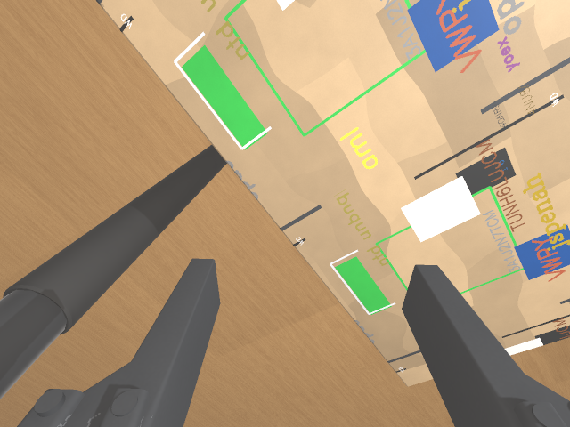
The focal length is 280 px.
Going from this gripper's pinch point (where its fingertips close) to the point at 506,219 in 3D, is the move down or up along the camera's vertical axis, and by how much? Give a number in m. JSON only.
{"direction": "up", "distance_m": 0.022}

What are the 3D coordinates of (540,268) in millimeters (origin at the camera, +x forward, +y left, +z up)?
(292, -268, -58)

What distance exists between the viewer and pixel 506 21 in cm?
20.3

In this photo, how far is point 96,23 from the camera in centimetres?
94.3

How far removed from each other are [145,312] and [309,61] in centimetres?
169.9

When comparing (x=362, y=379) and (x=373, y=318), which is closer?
(x=373, y=318)

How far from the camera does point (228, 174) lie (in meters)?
1.148

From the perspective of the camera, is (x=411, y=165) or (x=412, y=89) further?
(x=411, y=165)

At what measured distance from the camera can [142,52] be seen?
0.232 metres

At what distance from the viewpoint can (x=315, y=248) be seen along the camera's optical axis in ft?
1.000

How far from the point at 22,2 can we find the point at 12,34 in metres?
0.122

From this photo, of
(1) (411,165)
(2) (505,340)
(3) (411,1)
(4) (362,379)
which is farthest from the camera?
(4) (362,379)

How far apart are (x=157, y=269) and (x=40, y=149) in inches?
28.14

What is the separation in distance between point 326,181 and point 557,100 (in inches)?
7.60

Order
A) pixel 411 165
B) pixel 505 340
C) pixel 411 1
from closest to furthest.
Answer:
pixel 411 1 < pixel 411 165 < pixel 505 340

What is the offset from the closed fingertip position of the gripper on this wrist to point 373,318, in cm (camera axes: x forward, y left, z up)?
(23.7, -9.9, -10.2)

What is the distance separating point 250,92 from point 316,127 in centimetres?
6.5

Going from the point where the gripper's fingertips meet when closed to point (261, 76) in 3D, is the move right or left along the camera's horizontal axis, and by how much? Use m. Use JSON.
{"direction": "left", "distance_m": 0.030}

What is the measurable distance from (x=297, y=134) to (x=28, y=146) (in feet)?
4.708

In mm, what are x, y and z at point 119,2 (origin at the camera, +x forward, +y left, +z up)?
(218, 130, 166)

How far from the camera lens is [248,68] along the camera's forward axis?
0.758 ft

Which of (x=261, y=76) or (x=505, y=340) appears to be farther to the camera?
(x=505, y=340)

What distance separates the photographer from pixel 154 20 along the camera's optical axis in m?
0.222

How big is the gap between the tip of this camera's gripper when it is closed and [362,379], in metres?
1.883

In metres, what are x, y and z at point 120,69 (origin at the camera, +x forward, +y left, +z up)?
(1.002, 0.593, 0.519)

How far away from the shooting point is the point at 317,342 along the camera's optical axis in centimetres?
154.8

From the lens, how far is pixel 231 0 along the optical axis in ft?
0.693
